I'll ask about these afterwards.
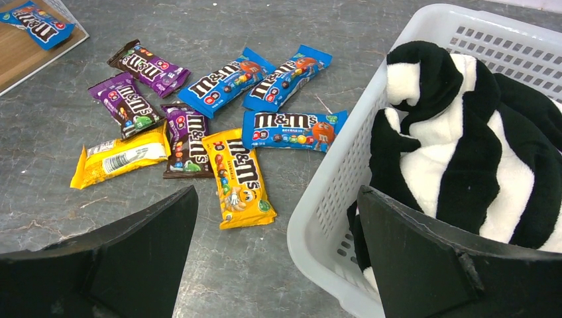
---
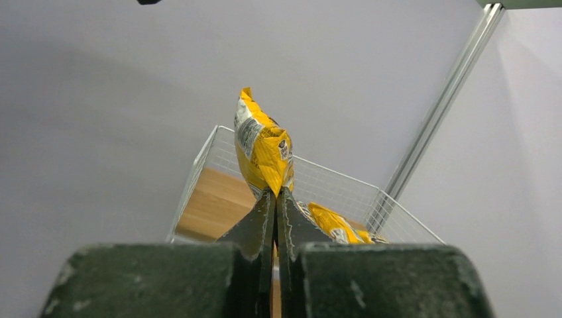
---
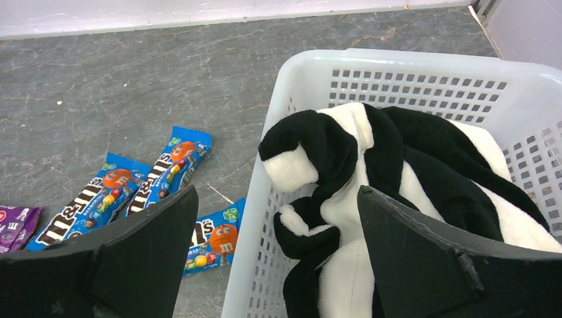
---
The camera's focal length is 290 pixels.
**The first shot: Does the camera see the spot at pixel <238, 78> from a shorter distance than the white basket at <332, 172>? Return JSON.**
{"result": false}

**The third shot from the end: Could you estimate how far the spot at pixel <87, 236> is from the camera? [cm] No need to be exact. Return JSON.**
{"result_cm": 8}

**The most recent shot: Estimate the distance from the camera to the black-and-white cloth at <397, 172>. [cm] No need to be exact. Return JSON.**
{"result_cm": 24}

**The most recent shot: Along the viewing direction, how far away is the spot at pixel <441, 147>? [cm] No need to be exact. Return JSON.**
{"result_cm": 26}

